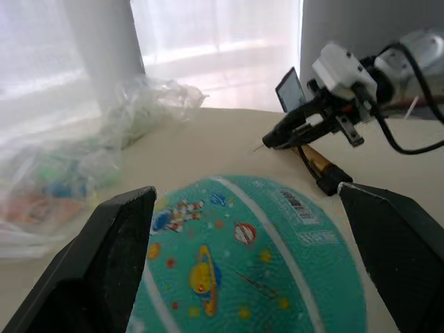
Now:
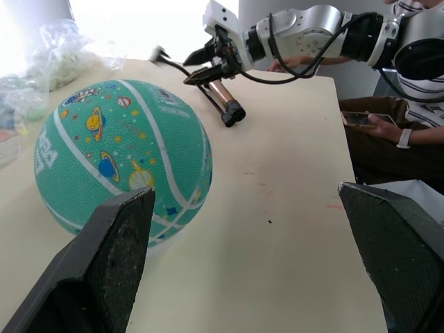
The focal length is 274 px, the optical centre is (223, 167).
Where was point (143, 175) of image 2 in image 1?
out of view
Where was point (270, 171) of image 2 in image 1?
hidden
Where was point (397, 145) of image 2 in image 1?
out of view
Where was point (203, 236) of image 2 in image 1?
out of view
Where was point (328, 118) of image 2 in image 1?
out of view
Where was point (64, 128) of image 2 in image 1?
[155, 284]
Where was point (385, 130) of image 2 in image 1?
out of view
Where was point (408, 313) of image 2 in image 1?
on the gripper
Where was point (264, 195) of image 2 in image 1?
hidden
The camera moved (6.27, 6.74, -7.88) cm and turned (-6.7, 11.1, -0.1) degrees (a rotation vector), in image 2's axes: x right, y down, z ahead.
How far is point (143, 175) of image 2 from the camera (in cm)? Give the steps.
In image 1: out of view, so can't triangulate
Estimated depth ≈ 19.7 cm
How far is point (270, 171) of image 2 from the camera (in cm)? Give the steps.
In image 1: hidden, so can't triangulate
Estimated depth ≈ 41.2 cm
